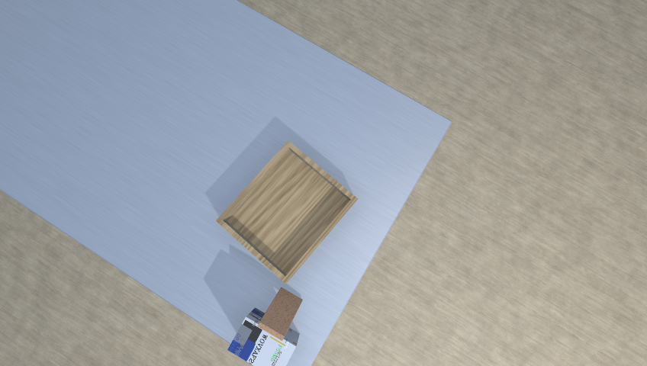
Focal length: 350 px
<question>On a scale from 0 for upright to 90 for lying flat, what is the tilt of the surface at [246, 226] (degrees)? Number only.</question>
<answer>90</answer>
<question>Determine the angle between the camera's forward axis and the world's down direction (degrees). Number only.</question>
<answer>9</answer>
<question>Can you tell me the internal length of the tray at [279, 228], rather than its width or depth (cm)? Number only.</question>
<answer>16.2</answer>
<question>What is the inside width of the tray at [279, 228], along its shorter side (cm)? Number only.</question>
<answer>13.7</answer>
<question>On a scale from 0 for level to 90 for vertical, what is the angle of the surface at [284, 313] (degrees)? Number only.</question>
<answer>58</answer>
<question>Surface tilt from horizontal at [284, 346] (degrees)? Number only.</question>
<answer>0</answer>
